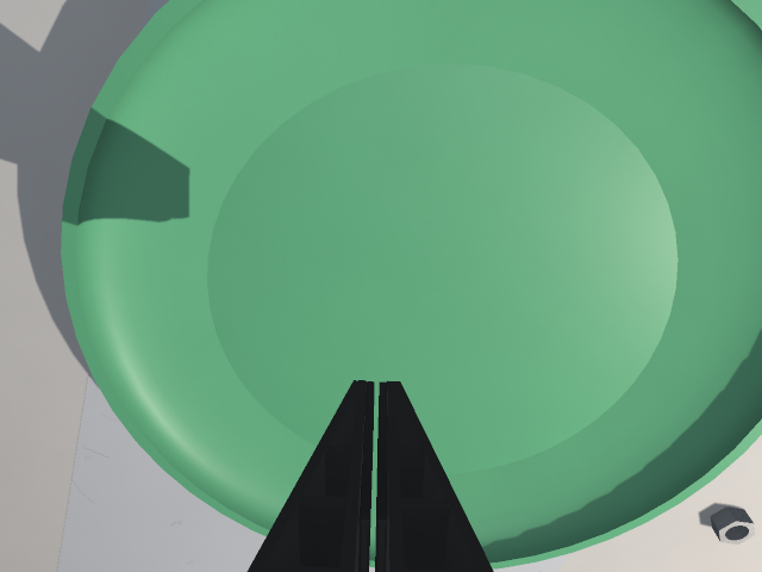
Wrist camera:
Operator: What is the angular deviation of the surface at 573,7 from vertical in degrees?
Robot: 68
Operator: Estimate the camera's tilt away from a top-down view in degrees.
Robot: 29
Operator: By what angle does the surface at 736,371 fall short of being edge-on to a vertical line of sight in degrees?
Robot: 61
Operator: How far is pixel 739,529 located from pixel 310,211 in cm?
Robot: 21.0
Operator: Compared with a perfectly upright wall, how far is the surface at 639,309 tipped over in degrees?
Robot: 90
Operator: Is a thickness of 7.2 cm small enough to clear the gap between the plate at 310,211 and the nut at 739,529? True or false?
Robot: false
